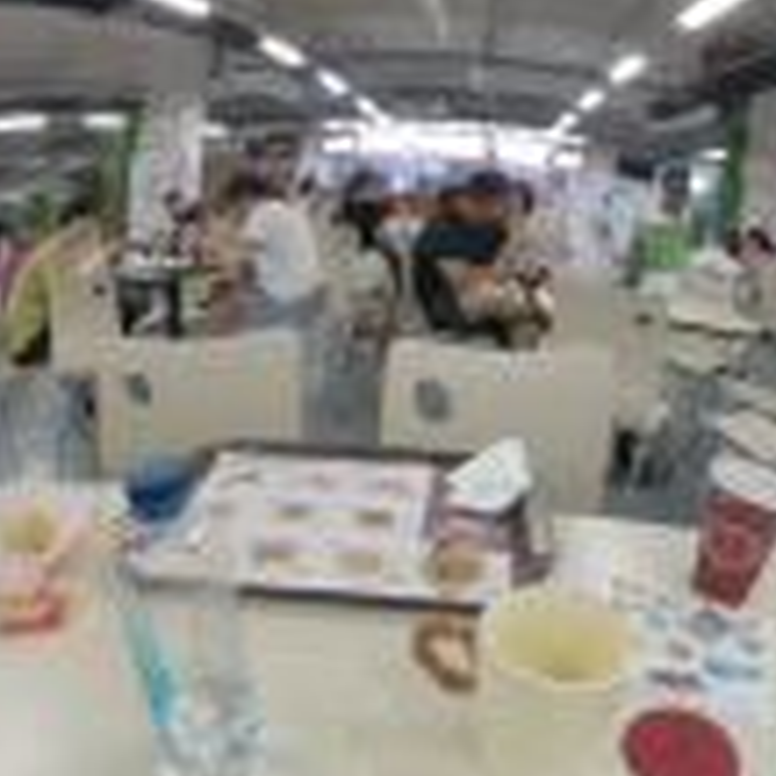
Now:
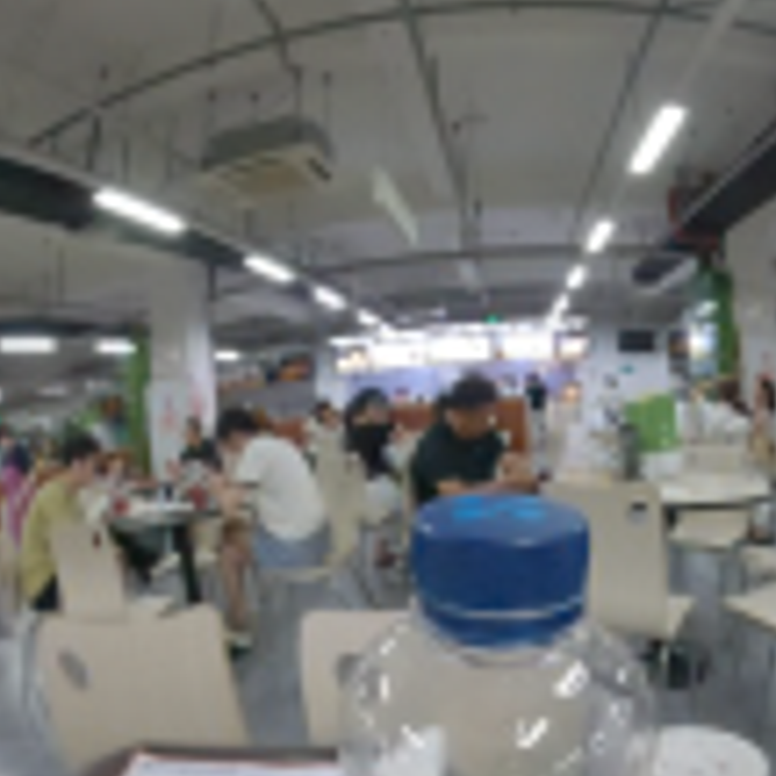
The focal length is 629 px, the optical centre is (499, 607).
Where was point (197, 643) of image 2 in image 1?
[272, 359]
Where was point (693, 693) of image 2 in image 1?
[656, 494]
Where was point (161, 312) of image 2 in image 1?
[158, 88]
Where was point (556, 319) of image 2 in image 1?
[558, 133]
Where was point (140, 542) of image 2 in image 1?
[127, 297]
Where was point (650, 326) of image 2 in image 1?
[651, 157]
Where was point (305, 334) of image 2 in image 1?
[297, 114]
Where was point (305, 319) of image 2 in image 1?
[300, 101]
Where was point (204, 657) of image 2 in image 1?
[278, 372]
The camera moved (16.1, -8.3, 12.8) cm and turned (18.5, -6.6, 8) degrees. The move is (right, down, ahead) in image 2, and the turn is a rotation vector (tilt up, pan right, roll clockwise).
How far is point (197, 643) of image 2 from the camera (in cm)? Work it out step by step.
Same point in image 1: (272, 359)
Lens distortion: too large to triangulate
Estimated depth ≈ 78.6 cm
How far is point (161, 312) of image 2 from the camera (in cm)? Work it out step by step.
Same point in image 1: (158, 88)
Lens distortion: too large to triangulate
Estimated depth ≈ 581.5 cm
